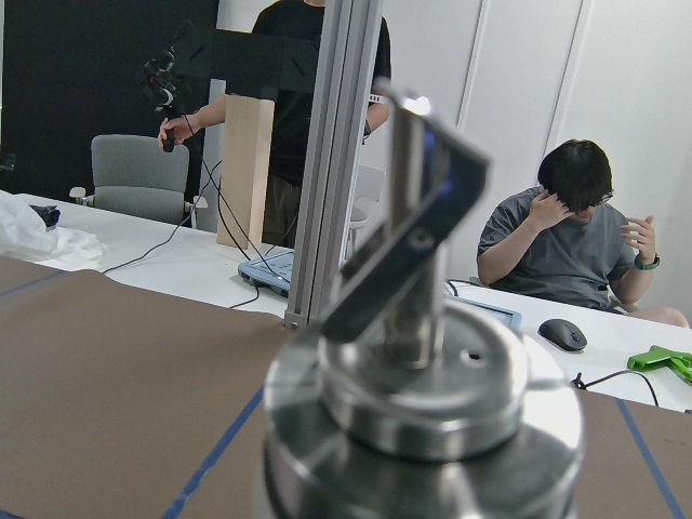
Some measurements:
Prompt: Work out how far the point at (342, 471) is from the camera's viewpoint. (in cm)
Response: 12.4 centimeters or so.

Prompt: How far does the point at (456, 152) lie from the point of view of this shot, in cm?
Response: Depth: 11.4 centimeters.

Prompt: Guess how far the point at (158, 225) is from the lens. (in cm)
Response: About 147.2 centimeters.

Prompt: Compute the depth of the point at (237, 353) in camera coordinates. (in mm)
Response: About 600 millimeters.

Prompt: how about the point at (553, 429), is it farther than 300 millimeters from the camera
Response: No.

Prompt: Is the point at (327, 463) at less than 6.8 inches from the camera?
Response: Yes.

